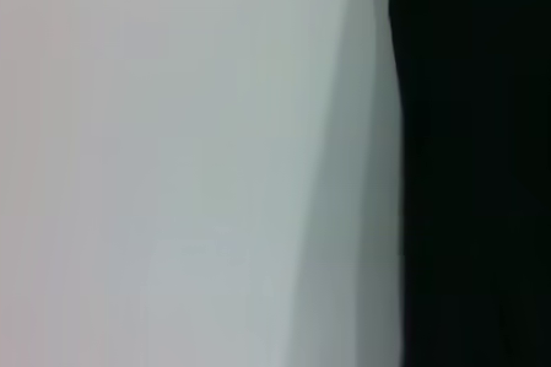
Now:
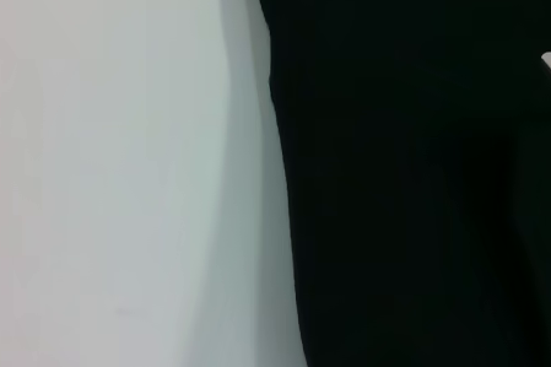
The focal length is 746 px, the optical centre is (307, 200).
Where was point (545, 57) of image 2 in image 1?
out of view
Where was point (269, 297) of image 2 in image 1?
[372, 216]
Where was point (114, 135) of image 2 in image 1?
[230, 37]
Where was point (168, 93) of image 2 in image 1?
[285, 0]
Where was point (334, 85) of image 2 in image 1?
[453, 5]
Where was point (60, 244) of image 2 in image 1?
[173, 140]
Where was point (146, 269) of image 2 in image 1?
[254, 174]
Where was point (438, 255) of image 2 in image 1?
[548, 192]
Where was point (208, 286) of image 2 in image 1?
[312, 198]
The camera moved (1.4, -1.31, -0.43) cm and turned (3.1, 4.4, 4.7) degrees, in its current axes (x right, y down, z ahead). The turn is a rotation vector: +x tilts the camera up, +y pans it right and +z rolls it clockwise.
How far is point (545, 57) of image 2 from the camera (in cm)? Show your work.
Match in image 1: out of view, so can't triangulate
Estimated depth ≈ 30.1 cm
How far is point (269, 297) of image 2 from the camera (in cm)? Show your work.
Match in image 1: (372, 216)
Lens distortion: small
Corrected for the turn = (372, 216) rotated by (-3.1, -4.4, -4.7) degrees = (317, 253)
Shift in x = 317 − 269 = 48 px
Pixels from centre = 317 − 307 = 10 px
Depth = (focal length × move right − pixels from centre × move ahead) ÷ shift = (746 × 1.4 − 10 × (-0.43)) ÷ 48 = (1044.4 − (-4.3)) ÷ 48 = 1048.7 ÷ 48 = 21.8 cm
